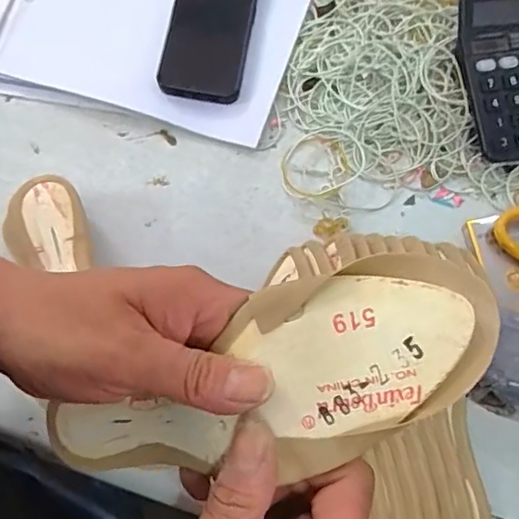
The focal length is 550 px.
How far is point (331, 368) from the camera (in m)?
0.24
